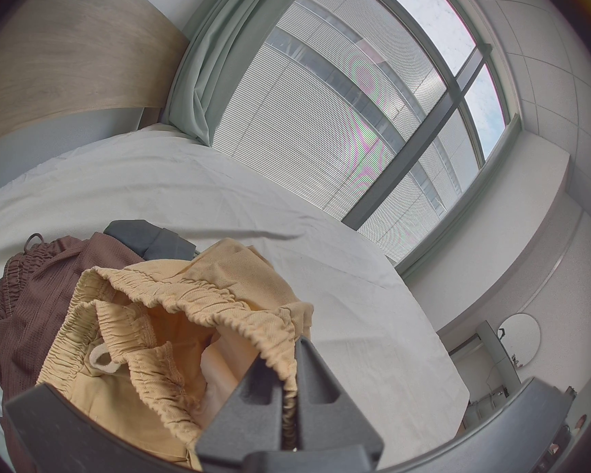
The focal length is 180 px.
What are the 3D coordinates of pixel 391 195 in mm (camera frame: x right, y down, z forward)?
(832, -354, 1412)

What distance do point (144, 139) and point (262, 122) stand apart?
0.669m

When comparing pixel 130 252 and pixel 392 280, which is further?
pixel 392 280

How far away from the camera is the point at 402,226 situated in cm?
164.6

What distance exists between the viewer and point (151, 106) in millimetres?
579

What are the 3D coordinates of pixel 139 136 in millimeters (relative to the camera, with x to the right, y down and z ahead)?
(-593, -398, 476)

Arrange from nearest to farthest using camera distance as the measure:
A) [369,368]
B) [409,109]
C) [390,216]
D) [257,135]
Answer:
[369,368] < [257,135] < [409,109] < [390,216]

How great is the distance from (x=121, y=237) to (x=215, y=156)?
770 millimetres

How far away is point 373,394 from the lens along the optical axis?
0.963ft

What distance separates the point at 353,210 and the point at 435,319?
149.8cm

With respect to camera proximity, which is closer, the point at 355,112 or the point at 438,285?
the point at 355,112

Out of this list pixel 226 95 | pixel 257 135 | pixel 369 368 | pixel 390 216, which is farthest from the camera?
pixel 390 216

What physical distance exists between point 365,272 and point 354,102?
1083 millimetres

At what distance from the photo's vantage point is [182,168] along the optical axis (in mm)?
512

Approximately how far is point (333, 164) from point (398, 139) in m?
0.631

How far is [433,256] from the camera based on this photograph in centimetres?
173.0

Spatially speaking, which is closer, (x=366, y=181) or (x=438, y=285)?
(x=366, y=181)

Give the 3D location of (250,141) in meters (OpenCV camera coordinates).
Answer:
(-0.271, -0.586, 0.996)

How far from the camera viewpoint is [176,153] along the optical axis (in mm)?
568

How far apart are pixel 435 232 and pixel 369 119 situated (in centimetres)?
139.2

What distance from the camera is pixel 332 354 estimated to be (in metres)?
0.326

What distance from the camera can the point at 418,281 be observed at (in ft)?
5.857

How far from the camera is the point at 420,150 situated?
1.186m
